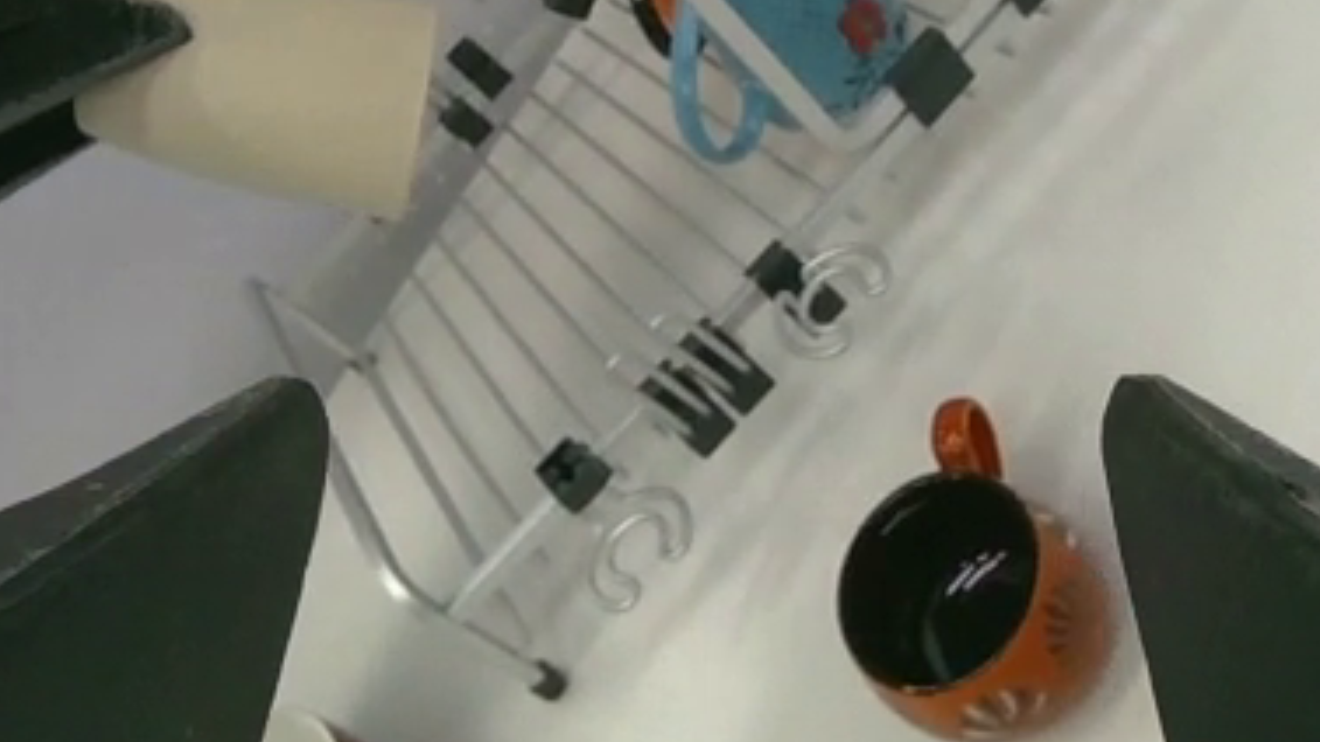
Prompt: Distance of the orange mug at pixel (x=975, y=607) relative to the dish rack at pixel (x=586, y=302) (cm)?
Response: 31.4 cm.

